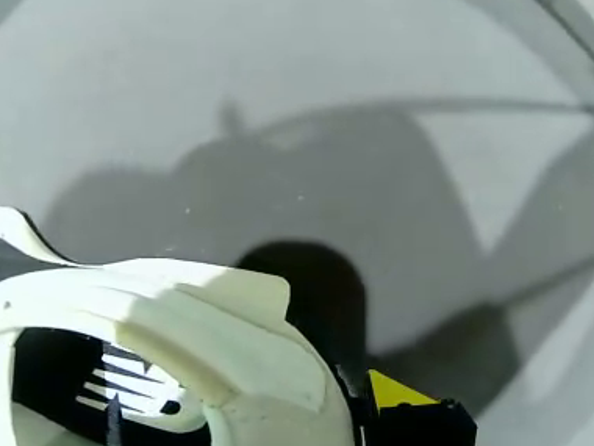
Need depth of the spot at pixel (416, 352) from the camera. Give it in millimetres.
156
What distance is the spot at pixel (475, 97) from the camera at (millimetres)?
176
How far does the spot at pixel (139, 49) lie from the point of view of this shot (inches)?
6.1
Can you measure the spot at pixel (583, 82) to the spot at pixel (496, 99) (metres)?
0.139
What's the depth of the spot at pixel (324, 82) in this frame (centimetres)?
16.5
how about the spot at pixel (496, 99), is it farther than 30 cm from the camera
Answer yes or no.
No.
